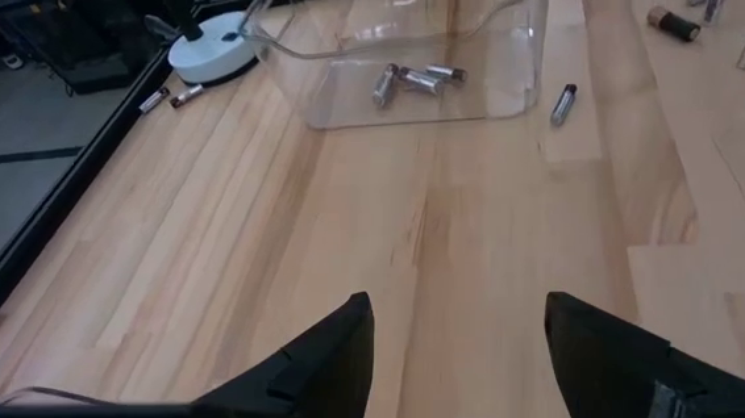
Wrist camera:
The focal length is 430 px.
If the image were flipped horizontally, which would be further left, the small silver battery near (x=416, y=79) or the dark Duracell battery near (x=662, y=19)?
the dark Duracell battery
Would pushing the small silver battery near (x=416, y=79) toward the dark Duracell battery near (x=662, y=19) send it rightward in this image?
yes
